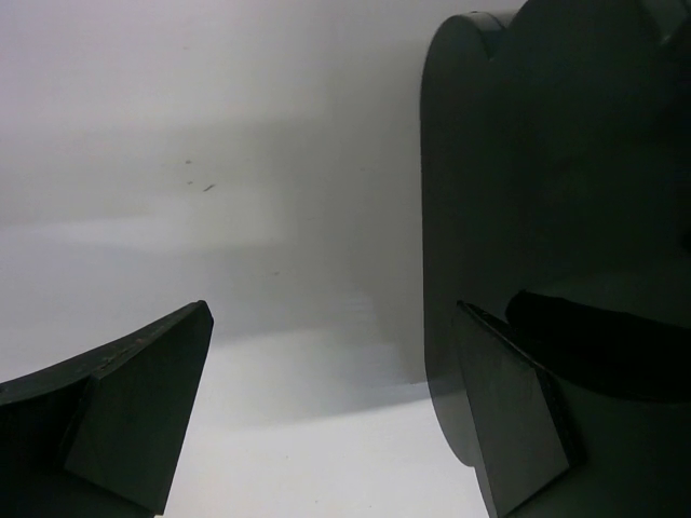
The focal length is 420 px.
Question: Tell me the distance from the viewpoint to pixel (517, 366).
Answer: approx. 9.6 cm

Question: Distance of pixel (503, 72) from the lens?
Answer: approx. 13.2 cm

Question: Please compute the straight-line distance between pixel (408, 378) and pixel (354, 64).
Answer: approx. 16.7 cm

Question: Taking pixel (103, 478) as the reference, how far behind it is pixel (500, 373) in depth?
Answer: approx. 2.2 cm

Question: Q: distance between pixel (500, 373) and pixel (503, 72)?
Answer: approx. 9.1 cm

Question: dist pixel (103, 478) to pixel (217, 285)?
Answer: approx. 12.1 cm

